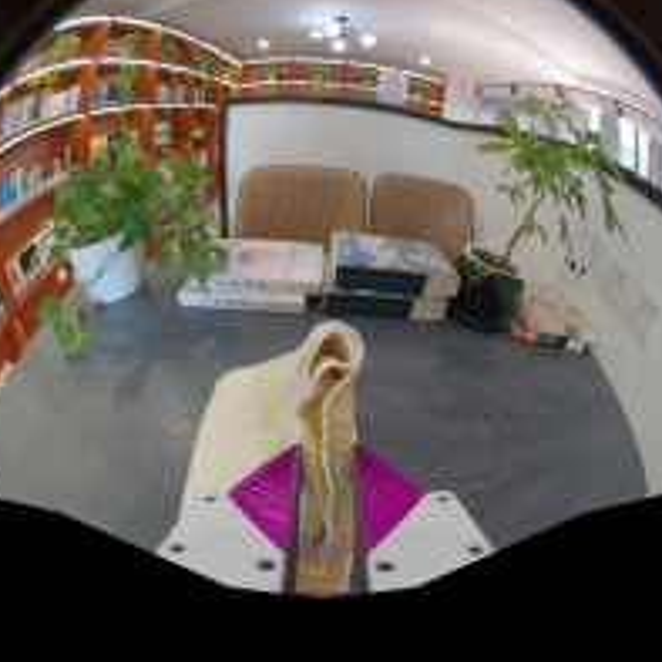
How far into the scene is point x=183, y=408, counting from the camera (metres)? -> About 0.304 metres
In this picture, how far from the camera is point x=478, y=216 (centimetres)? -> About 108.4 centimetres
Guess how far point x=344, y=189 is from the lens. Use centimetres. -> About 84.6 centimetres
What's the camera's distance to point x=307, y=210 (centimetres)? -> About 87.6 centimetres
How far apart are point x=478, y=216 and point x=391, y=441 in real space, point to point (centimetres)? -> About 114.6 centimetres
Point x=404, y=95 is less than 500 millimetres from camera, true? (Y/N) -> N
